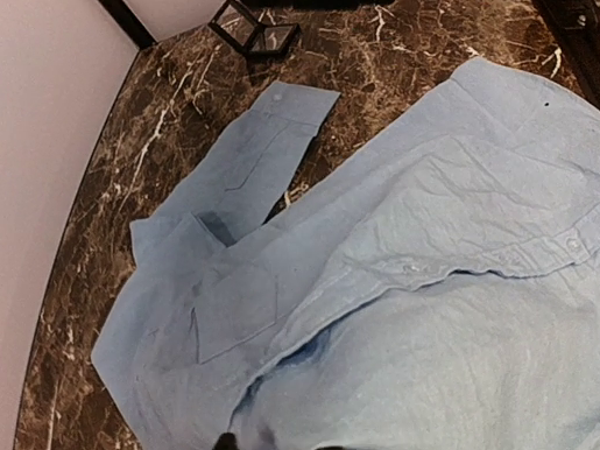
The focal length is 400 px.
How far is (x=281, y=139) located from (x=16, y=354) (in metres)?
0.48

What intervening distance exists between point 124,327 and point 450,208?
34.2cm

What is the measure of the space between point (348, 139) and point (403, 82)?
0.324ft

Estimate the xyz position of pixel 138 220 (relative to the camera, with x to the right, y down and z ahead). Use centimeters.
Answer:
(-19.6, -0.6, 45.7)

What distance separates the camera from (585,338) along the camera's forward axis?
232 millimetres

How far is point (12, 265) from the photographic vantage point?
47.4 cm

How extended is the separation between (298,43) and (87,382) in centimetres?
52.5

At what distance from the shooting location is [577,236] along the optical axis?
0.27 metres

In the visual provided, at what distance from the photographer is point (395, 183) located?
1.170ft

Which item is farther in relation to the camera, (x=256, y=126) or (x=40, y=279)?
(x=40, y=279)

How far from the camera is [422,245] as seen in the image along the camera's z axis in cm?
31.9

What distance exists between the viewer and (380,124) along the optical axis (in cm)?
41.3

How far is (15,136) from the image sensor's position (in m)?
0.49

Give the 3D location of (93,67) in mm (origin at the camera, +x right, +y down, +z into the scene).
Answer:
(-391, -309, 658)

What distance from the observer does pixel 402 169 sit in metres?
0.37

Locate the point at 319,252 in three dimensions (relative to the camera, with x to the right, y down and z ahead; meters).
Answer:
(0.018, 0.024, 0.358)

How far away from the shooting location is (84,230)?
0.52 metres

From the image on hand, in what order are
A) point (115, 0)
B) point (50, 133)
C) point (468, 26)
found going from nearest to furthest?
point (468, 26)
point (50, 133)
point (115, 0)

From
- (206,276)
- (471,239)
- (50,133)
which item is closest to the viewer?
(471,239)

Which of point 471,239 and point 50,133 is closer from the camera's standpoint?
point 471,239

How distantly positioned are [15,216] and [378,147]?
0.51m

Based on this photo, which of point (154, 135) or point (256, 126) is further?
point (154, 135)

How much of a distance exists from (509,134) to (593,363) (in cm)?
21.9
